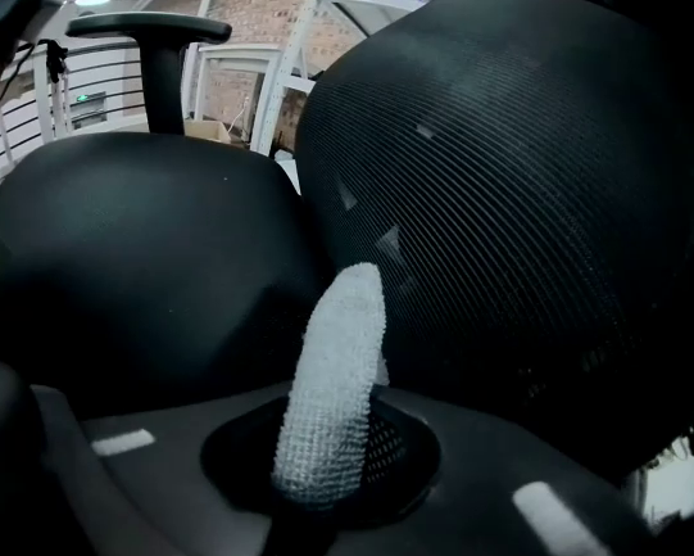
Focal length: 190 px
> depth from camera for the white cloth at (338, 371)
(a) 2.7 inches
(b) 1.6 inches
a
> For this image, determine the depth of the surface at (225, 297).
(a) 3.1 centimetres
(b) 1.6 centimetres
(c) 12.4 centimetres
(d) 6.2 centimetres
c
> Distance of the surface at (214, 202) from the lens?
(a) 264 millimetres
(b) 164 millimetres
b
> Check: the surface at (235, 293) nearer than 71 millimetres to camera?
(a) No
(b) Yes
a
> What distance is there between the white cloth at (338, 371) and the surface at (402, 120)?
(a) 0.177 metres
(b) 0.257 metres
a
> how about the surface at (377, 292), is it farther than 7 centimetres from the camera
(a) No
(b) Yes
b
